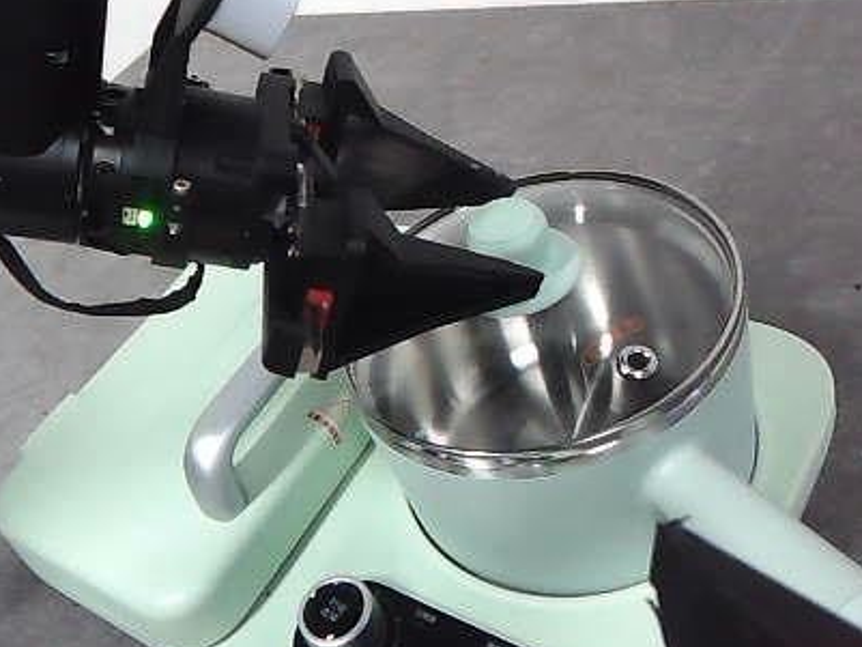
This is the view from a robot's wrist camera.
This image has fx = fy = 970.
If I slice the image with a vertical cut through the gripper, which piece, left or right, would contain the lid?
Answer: right
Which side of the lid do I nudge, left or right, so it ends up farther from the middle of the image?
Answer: left
